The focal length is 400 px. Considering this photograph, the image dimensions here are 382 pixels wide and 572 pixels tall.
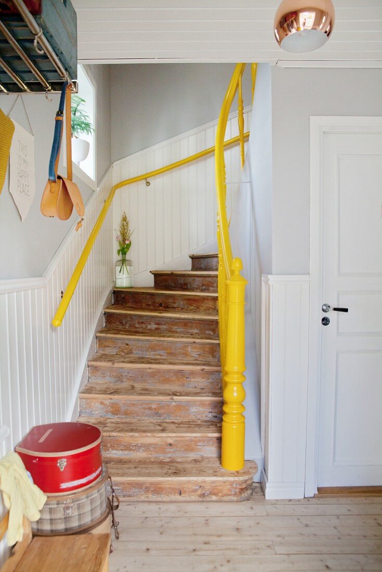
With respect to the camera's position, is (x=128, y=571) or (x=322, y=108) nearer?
(x=128, y=571)

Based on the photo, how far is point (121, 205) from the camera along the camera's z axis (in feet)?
12.6

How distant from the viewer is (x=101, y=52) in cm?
200

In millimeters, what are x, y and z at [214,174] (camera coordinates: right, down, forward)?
(222, -1064, 3848)

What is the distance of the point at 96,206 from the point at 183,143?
4.04ft

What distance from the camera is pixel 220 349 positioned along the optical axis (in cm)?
270

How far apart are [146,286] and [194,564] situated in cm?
254

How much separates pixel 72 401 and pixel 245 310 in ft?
4.47

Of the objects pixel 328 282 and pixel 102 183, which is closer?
pixel 328 282

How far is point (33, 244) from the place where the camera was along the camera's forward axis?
1.99m

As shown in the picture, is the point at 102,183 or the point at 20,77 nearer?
the point at 20,77

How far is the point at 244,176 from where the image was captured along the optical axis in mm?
3119

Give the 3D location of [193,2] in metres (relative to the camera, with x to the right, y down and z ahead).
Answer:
(0.01, -1.19, 1.69)

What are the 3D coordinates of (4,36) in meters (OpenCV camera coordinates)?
(-0.47, -0.63, 1.00)

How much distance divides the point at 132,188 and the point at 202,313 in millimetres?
1487

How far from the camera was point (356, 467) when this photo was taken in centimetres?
229

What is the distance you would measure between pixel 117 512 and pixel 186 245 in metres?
2.44

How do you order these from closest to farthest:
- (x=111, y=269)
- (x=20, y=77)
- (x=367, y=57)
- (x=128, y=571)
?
(x=20, y=77), (x=128, y=571), (x=367, y=57), (x=111, y=269)

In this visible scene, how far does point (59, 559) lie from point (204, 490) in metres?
1.01

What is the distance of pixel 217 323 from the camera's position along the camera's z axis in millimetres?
2936

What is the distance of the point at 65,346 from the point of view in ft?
7.66

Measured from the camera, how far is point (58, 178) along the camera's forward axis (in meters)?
1.41

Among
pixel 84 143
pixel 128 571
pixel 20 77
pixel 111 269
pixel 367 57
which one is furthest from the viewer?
pixel 111 269
